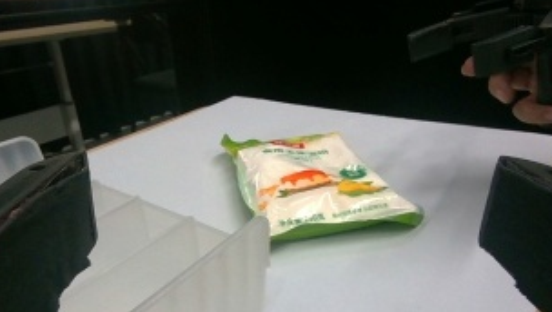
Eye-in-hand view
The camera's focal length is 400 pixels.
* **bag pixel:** (x=320, y=184)
